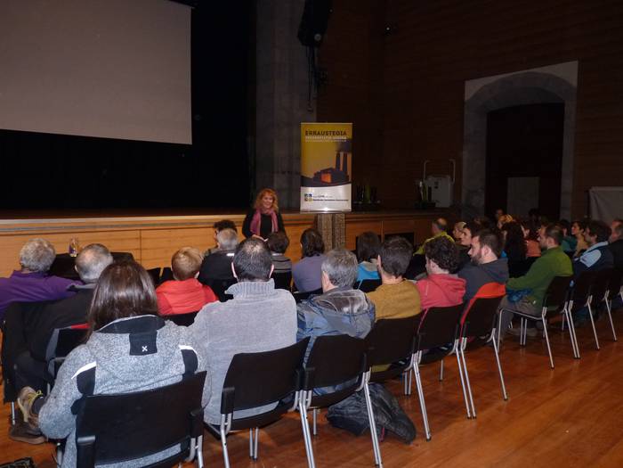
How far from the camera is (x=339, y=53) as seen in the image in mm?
10133

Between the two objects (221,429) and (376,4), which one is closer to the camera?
(221,429)

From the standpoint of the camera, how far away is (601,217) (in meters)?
7.48

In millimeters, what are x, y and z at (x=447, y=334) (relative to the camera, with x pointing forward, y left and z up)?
(2988, -822, -609)

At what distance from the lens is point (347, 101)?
34.1 ft

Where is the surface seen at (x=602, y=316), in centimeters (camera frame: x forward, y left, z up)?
(588, -346, -98)

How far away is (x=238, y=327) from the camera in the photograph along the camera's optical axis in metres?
2.05

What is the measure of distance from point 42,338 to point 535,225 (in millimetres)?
5924

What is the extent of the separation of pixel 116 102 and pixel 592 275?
22.3 feet

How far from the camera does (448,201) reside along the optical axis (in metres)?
9.87

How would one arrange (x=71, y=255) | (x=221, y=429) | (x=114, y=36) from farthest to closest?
(x=114, y=36)
(x=71, y=255)
(x=221, y=429)

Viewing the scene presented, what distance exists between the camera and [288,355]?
2076mm

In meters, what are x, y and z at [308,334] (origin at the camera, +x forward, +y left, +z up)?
(2.35, 0.01, -0.48)

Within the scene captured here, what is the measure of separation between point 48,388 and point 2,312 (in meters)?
0.84

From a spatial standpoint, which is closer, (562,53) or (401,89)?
(562,53)

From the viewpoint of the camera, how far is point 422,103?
10.2m

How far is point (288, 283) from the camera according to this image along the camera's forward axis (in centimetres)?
421

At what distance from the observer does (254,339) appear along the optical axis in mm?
2090

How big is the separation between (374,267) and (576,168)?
587cm

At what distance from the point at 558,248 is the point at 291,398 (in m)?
3.07

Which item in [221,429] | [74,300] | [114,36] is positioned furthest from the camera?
[114,36]

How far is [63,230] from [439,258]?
4344mm

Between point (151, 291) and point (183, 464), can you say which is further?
point (183, 464)
